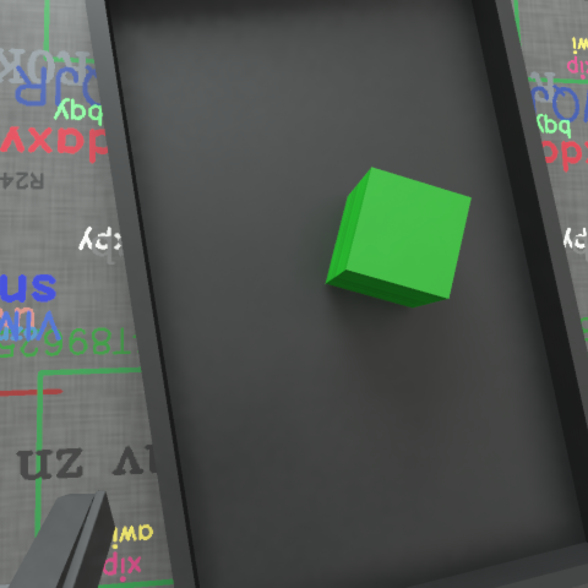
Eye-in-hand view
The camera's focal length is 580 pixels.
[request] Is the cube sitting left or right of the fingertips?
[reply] My answer: right.
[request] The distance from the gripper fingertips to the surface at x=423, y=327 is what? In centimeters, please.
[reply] The fingertips are 9.8 centimetres from the surface at x=423, y=327.
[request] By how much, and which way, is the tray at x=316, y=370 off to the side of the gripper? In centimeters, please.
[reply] My estimate is 0.3 centimetres to the left.
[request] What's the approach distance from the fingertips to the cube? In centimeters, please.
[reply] 7.8 centimetres more.
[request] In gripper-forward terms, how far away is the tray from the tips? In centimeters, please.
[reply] Around 7.7 centimetres to go.
